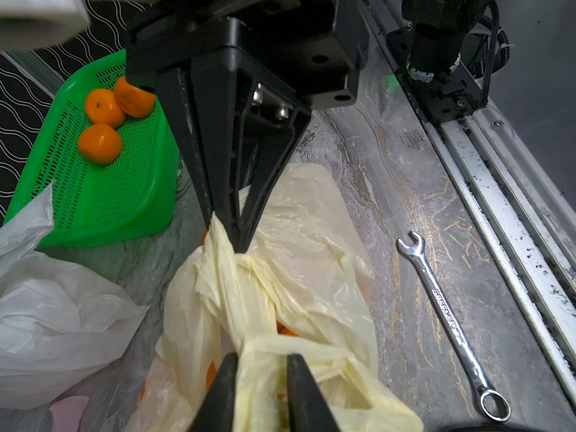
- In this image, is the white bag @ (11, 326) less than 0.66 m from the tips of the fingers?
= Yes
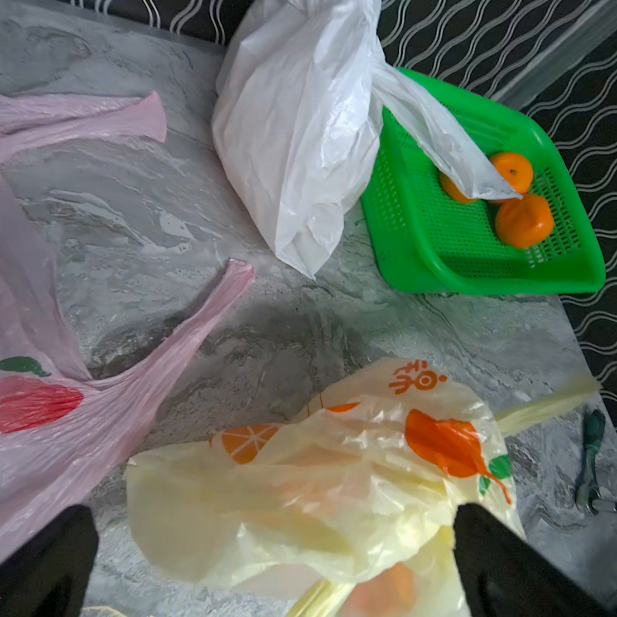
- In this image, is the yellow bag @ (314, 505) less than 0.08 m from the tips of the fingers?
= No
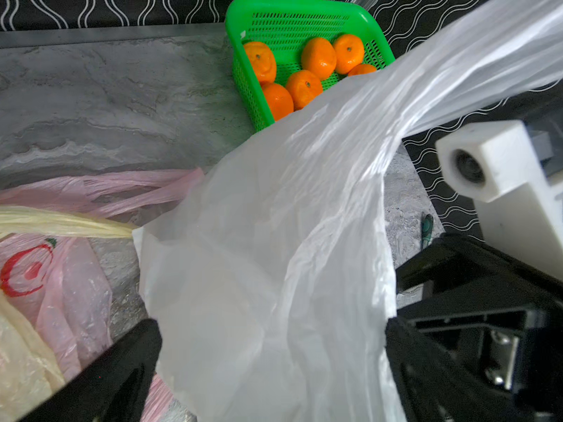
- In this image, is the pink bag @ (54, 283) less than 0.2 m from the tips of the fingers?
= No
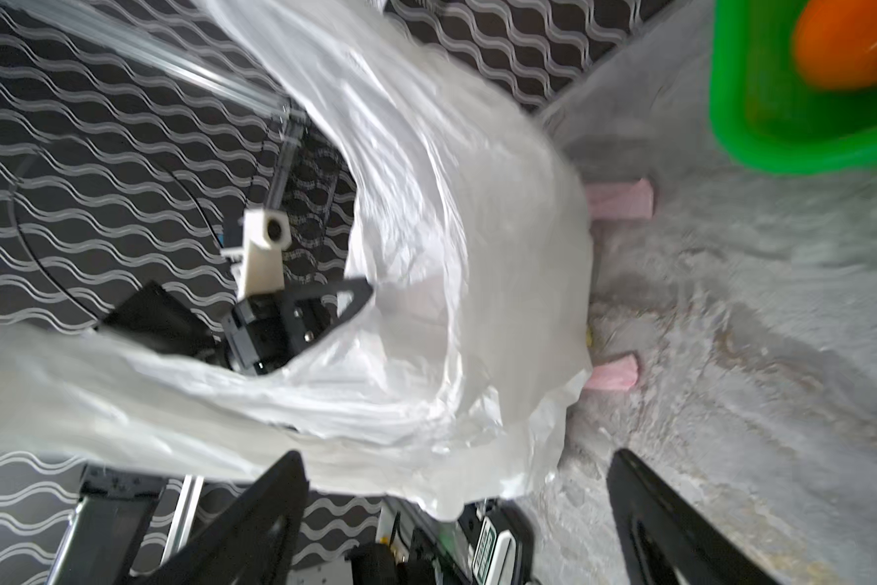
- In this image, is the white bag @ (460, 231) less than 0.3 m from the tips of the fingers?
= Yes
